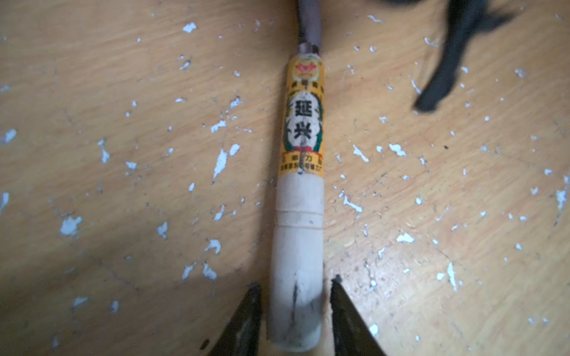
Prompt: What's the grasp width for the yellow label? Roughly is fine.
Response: 2 centimeters.

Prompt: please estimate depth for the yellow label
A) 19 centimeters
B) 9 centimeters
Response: B)

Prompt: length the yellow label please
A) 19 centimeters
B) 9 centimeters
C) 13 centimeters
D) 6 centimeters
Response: D)

